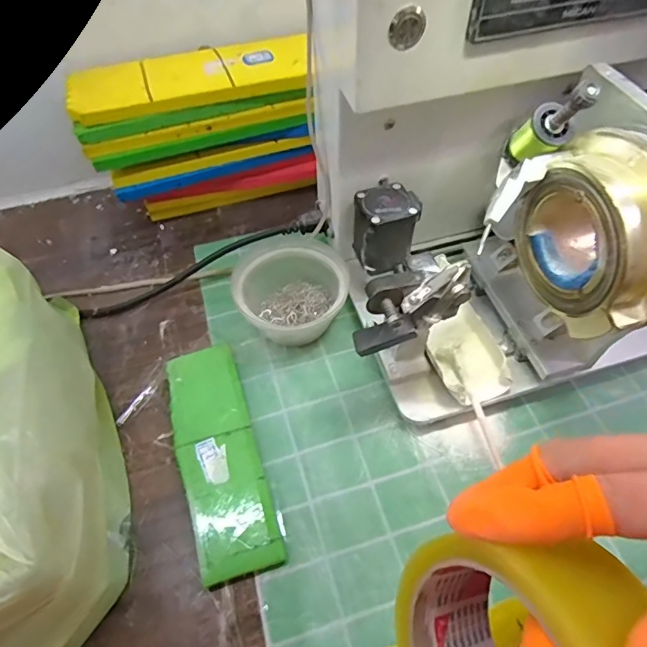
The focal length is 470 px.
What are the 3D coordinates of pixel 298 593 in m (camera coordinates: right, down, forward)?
(-0.016, 0.178, 0.310)

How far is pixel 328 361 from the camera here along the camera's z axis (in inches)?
16.26

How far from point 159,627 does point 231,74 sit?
1.474ft

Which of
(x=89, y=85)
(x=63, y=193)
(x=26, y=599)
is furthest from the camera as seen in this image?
(x=63, y=193)

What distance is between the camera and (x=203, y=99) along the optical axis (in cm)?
42.9

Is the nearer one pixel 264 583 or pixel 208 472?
pixel 264 583

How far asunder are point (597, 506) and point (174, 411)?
11.81 inches

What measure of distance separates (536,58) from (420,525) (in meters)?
0.32

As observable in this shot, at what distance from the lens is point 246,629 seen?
30.0 centimetres

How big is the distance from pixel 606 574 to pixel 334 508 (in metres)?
0.20

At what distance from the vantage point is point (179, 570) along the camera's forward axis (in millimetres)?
321

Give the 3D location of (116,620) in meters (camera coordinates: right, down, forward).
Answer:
(-0.134, 0.192, 0.304)

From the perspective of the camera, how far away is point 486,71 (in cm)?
29.3

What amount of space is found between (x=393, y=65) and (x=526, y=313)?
0.22m

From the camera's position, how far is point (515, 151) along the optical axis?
0.30 m

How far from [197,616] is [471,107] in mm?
408

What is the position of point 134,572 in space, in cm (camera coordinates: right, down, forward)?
(-12.9, 17.0, 32.1)

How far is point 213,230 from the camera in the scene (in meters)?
0.51

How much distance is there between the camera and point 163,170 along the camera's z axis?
0.47m

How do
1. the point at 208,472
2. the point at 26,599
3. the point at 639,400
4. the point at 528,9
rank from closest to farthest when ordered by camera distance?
the point at 26,599
the point at 528,9
the point at 208,472
the point at 639,400

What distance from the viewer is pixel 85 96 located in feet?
1.37

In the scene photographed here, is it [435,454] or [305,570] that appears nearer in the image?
[305,570]
